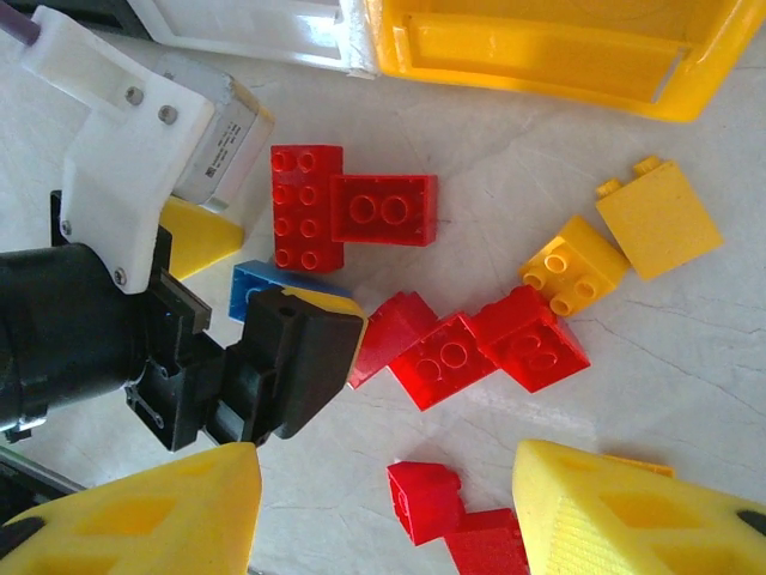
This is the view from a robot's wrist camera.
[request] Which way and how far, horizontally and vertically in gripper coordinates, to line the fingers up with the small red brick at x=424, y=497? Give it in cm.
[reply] Shift 2.3 cm right and 13.6 cm down.
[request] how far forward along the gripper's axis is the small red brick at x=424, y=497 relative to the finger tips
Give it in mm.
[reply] Something like 106 mm.
